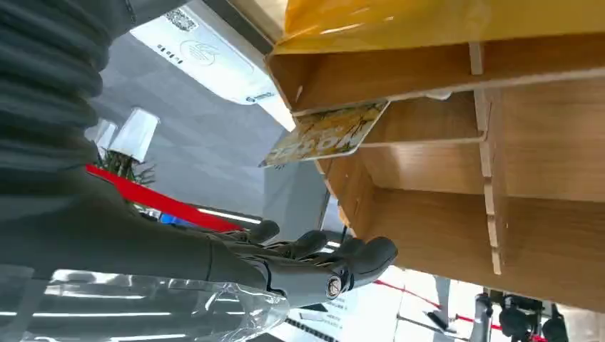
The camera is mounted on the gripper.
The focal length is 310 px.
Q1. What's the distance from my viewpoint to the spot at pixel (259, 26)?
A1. Estimated at 234 mm.

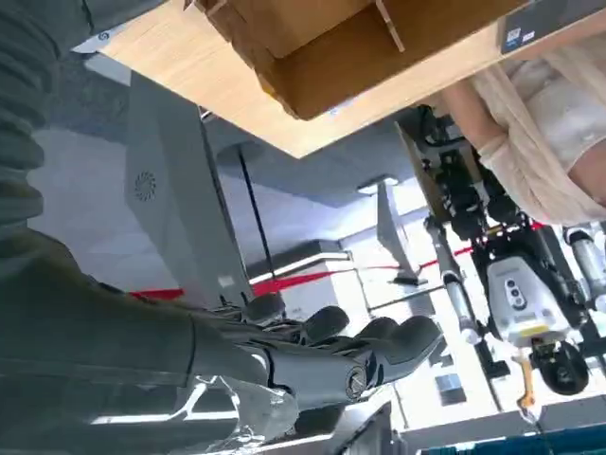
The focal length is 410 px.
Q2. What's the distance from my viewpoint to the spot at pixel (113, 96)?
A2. Estimated at 1629 mm.

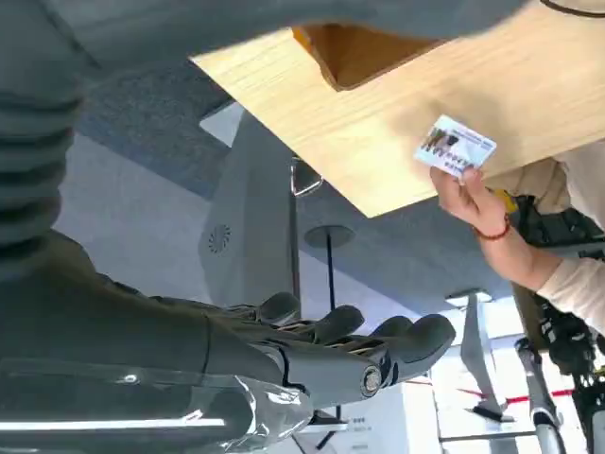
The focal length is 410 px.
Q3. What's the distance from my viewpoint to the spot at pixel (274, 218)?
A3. Estimated at 1375 mm.

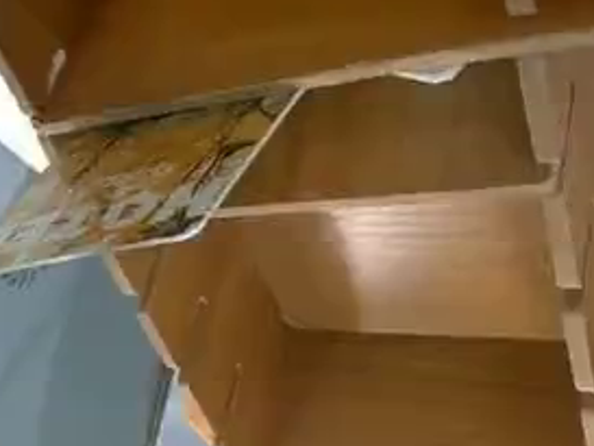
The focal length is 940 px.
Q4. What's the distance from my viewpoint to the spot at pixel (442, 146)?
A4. Estimated at 173 mm.

